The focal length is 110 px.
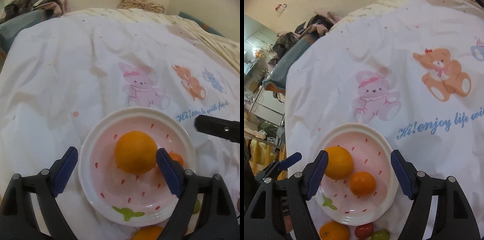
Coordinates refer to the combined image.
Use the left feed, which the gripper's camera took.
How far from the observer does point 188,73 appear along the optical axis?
29.6cm

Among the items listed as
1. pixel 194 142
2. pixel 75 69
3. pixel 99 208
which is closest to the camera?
pixel 99 208

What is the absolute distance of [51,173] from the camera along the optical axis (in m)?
0.067

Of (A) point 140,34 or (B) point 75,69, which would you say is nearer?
(B) point 75,69

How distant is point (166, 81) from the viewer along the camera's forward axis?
0.861 ft

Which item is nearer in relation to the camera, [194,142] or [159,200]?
[159,200]

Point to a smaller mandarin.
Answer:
[176, 158]

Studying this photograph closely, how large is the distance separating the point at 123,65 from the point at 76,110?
17.3cm

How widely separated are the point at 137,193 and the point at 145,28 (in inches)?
26.82

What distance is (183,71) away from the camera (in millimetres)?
297

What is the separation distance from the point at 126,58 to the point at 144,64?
0.174 feet

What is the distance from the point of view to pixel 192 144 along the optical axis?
19.2 centimetres

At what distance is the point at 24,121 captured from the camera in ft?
0.513

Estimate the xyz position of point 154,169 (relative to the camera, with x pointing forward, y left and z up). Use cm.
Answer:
(17.5, -5.9, -8.5)

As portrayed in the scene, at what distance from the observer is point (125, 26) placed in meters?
0.435

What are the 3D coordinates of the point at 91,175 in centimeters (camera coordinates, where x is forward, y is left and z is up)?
(14.3, 4.0, -7.9)

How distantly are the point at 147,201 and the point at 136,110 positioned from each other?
15.8 centimetres

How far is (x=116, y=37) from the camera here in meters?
0.339
